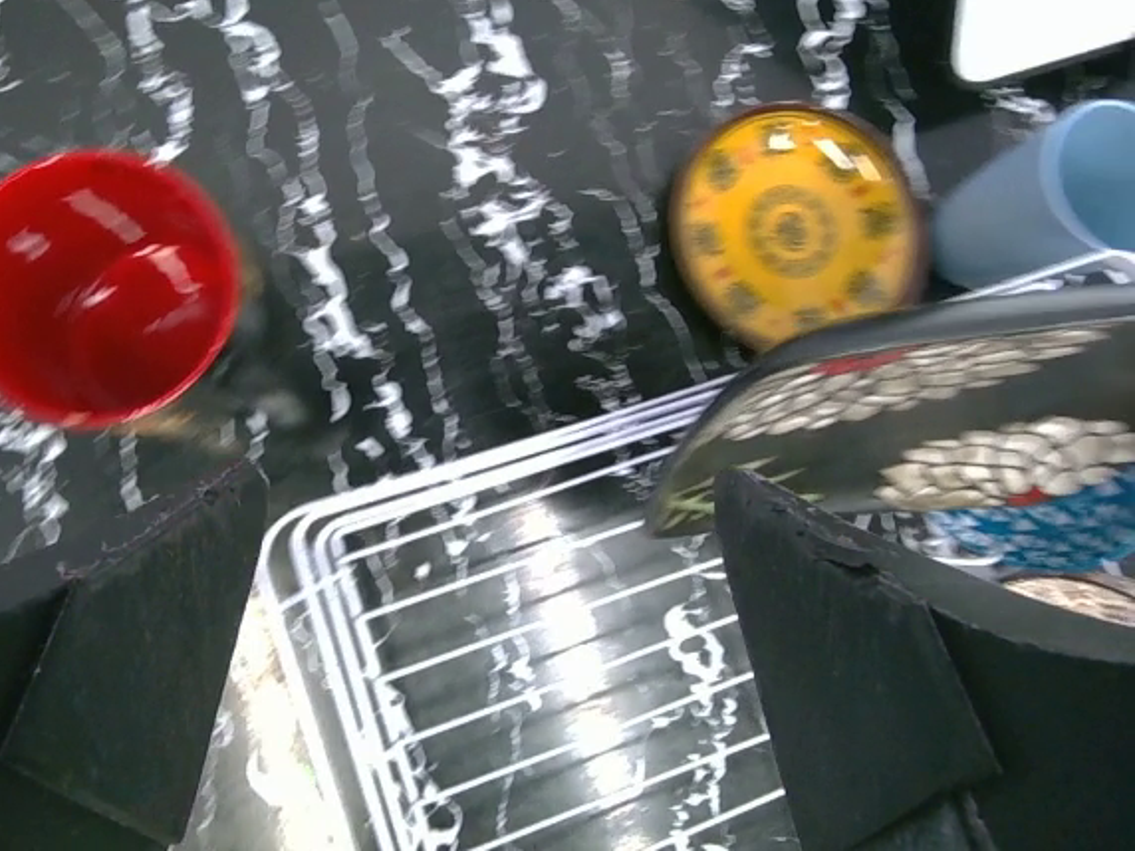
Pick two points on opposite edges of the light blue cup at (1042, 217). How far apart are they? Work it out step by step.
Real span ≈ 6.0 cm
Endpoints: (1024, 142), (1053, 262)
Span in the image = √((1053 − 1024)² + (262 − 142)²) = 123 px
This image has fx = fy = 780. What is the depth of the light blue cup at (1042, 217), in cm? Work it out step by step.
Distance from the camera = focal length × real span / span in the image = 780 × 6.0 / 123 = 38.0 cm
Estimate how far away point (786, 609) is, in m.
0.116
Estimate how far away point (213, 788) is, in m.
0.368
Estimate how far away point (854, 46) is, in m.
0.471
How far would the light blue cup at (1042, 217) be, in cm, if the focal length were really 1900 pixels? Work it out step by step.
Distance from the camera = focal length × real span / span in the image = 1900 × 6.0 / 123 = 92.7 cm
